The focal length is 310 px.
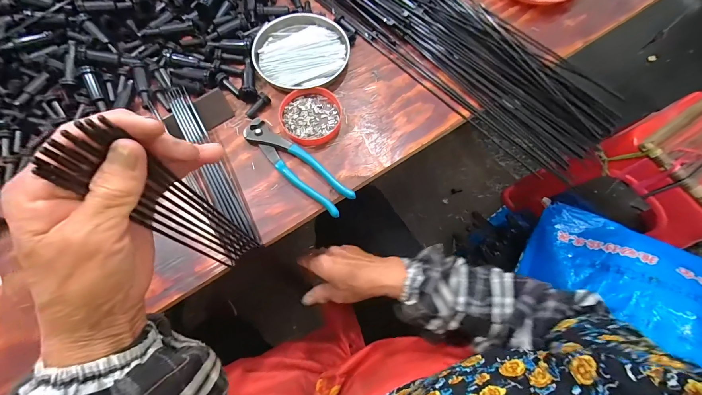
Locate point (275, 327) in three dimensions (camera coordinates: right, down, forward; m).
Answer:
(-0.270, 0.465, 1.096)

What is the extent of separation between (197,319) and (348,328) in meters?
0.705

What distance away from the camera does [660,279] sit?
2.109ft

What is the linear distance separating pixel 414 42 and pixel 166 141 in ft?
1.288

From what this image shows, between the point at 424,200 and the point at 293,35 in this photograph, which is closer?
the point at 293,35

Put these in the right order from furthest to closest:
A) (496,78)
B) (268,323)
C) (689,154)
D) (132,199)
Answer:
1. (268,323)
2. (689,154)
3. (496,78)
4. (132,199)

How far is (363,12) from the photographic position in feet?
1.538

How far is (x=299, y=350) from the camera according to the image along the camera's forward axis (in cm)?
57.7

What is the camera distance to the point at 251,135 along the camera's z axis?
0.391 m

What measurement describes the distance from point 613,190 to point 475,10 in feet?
3.674

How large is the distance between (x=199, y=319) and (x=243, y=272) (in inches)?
7.86

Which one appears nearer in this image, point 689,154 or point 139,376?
point 139,376

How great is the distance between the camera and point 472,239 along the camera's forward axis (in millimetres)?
1039

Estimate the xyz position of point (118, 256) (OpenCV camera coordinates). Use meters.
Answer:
(-0.128, 0.033, 0.169)

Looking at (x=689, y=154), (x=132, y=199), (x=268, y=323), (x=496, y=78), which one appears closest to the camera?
(x=132, y=199)

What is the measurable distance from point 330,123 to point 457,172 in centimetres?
91.0

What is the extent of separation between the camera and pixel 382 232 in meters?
0.597

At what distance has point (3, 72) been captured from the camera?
410 mm

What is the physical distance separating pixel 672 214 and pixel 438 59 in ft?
2.372

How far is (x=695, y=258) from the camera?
672 millimetres

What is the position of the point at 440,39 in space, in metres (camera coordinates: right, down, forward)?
(0.133, -0.234, 0.455)

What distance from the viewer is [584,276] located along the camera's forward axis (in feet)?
2.367

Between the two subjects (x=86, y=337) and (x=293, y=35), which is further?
(x=293, y=35)
